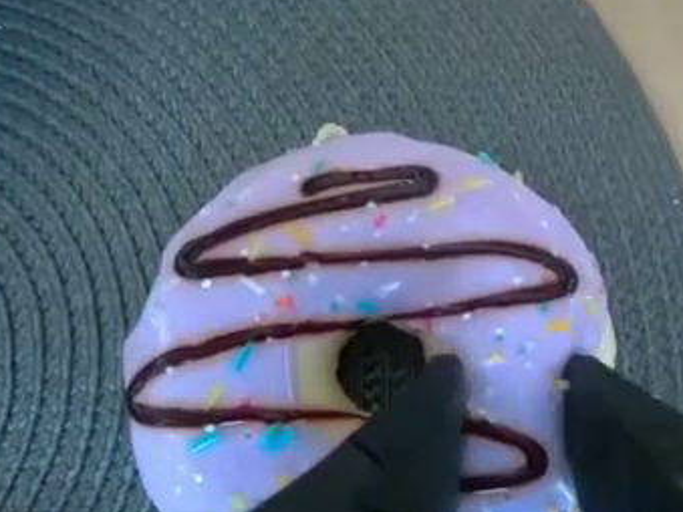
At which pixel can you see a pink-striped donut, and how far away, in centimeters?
(367,339), 10.2 centimeters

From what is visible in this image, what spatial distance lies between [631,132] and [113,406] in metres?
0.118

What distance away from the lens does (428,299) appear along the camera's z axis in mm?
100

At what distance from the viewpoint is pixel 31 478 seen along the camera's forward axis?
0.131m

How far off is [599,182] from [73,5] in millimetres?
122

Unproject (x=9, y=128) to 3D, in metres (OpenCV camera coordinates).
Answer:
(-0.069, -0.027, 0.154)

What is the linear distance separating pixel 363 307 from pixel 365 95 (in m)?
0.061

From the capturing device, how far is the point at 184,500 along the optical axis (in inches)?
3.95

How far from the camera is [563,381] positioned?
0.094 meters

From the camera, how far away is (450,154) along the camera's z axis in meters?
0.109

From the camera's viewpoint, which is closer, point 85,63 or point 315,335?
point 315,335

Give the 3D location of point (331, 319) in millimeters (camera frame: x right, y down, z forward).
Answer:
(-1, 10, 102)

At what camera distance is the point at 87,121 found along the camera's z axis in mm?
152

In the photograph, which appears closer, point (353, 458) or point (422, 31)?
point (353, 458)

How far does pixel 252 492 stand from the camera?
0.097 meters

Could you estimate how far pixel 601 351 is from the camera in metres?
0.097

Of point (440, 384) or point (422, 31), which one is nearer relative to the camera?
point (440, 384)
